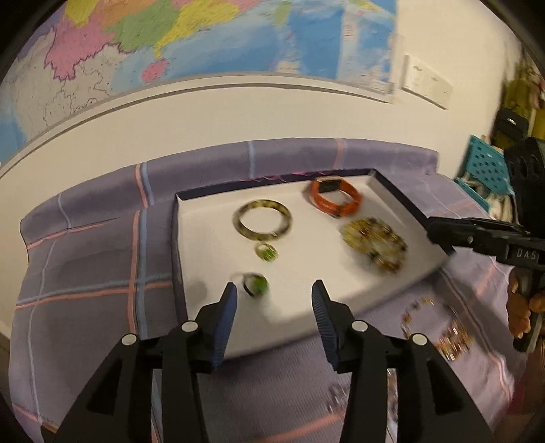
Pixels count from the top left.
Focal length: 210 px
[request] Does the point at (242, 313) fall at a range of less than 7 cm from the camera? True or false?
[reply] false
